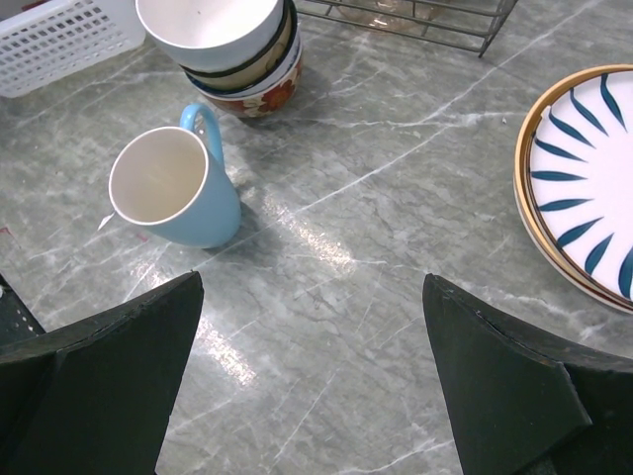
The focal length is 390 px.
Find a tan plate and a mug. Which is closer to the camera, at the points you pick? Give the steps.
Tan plate: pixel (532, 220), depth ≈ 28.6 cm
Mug: pixel (170, 187), depth ≈ 34.9 cm
Comparison: 28.6 < 34.9
Answer: tan plate
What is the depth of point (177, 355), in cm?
12.6
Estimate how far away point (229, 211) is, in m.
0.341
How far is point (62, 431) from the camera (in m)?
0.073
